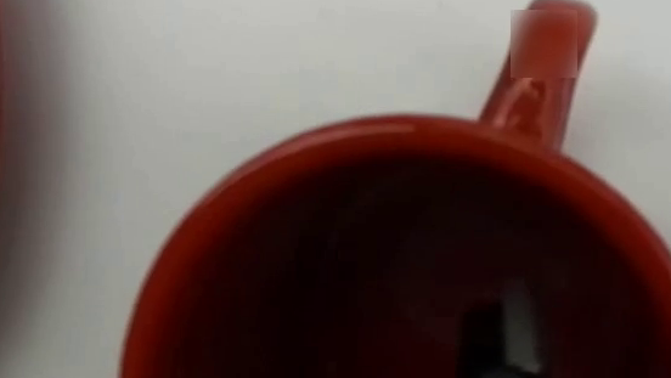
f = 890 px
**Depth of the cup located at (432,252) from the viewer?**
207 millimetres

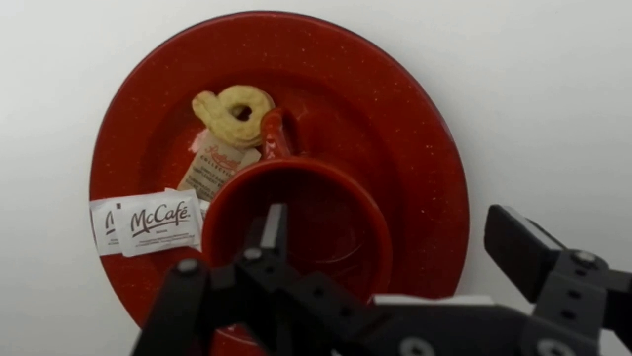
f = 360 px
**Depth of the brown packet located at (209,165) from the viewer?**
261 millimetres

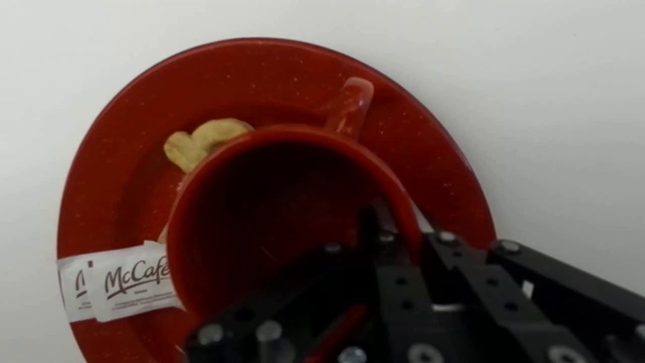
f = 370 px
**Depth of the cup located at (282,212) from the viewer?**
205 millimetres

